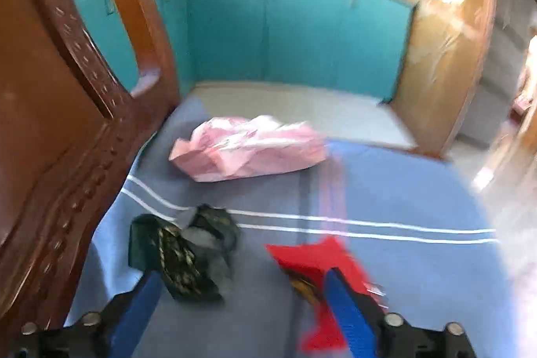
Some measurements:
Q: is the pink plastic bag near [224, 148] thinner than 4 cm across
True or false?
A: False
